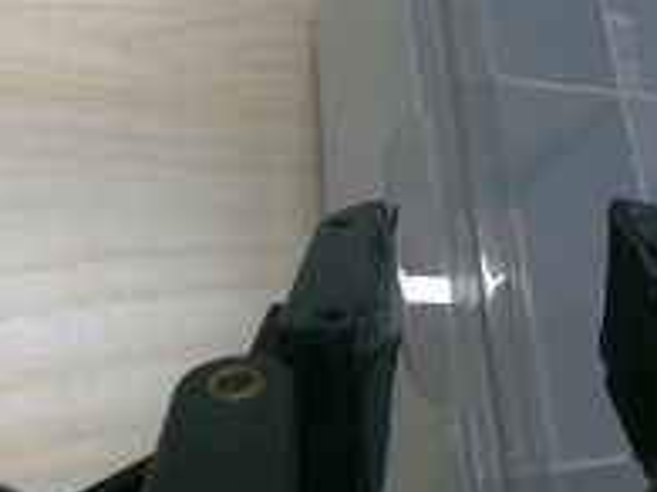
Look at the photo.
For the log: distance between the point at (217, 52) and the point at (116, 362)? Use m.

Around 0.085m

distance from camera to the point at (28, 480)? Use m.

Around 0.164m

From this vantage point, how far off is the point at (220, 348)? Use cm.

Around 18.1cm

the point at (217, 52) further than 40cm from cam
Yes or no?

No

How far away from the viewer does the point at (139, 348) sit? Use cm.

Around 17.6cm

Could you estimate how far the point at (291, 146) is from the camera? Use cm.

Around 20.1cm

